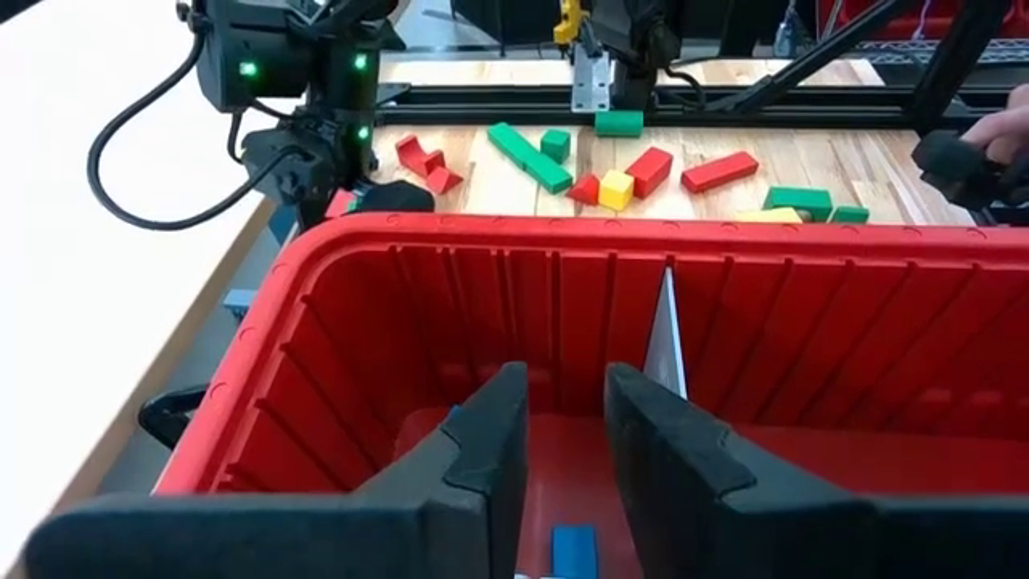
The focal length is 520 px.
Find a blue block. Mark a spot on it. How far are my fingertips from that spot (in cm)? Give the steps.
Where the fingertips would meet: pixel (567, 384), depth ≈ 11.0 cm
Blue block: pixel (573, 539), depth ≈ 34.0 cm
Ahead = object depth − fingertip depth = 34.0 − 11.0 = 23.0 cm
Right of the fingertips ≈ 2.6 cm
Down from the fingertips ≈ 14.2 cm
Total distance = √(ahead² + right² + down²) = √(23.0² + 2.6² + 14.2²) = 27.2 cm
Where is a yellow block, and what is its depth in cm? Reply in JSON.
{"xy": [616, 184], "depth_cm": 58.4}
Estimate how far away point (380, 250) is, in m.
0.306
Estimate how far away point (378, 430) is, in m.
0.371
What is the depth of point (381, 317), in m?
0.338
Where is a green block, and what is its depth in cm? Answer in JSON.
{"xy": [809, 200], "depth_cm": 55.2}
